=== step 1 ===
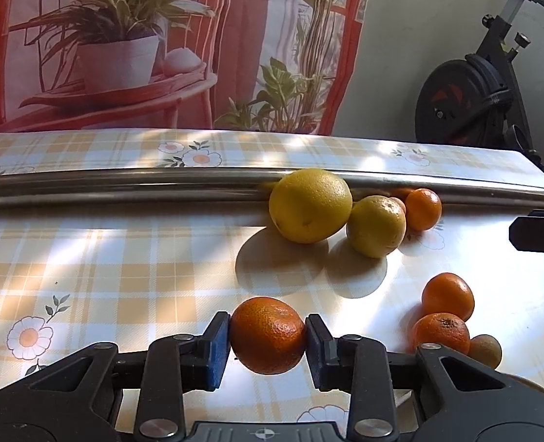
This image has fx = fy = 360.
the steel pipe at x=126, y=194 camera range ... 25.9 cm
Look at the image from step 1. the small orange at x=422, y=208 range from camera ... 29.4 cm
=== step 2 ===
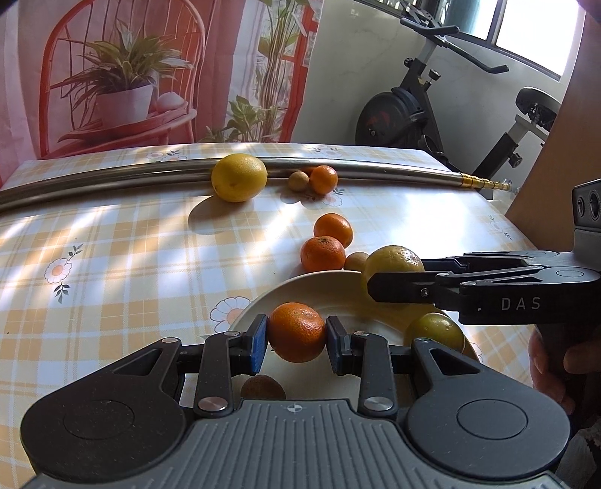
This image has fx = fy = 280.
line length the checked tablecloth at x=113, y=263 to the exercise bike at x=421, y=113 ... 119.9 cm
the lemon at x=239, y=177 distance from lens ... 27.0 cm
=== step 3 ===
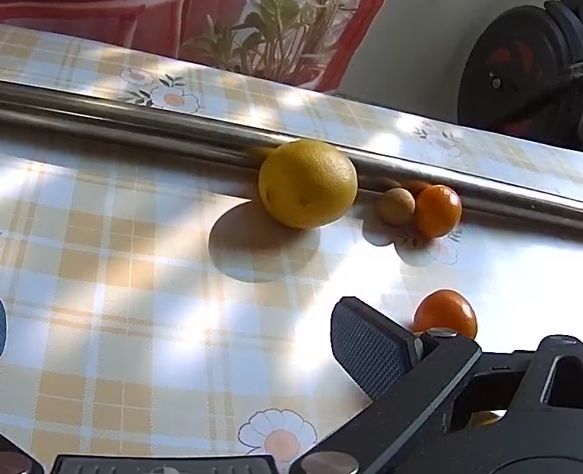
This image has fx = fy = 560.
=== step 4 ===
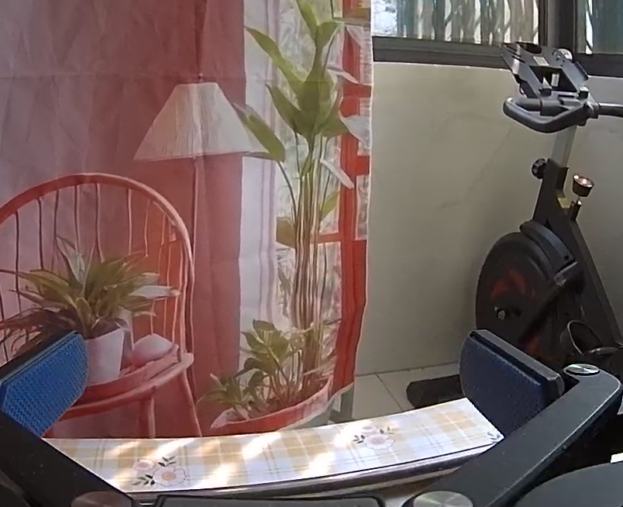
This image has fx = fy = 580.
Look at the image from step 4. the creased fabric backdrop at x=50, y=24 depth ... 66.0 cm
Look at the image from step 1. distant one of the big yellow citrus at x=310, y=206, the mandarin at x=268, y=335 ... the big yellow citrus
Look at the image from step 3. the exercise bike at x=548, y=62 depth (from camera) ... 117.8 cm
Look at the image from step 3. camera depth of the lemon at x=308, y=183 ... 31.2 cm
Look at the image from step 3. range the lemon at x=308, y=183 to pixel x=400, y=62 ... 131.6 cm
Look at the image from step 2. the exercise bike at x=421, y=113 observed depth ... 98.5 cm
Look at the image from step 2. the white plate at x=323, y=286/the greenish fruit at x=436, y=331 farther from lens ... the white plate
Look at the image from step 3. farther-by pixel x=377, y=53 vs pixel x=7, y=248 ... 123.1 cm
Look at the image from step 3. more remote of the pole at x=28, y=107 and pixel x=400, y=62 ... pixel x=400, y=62
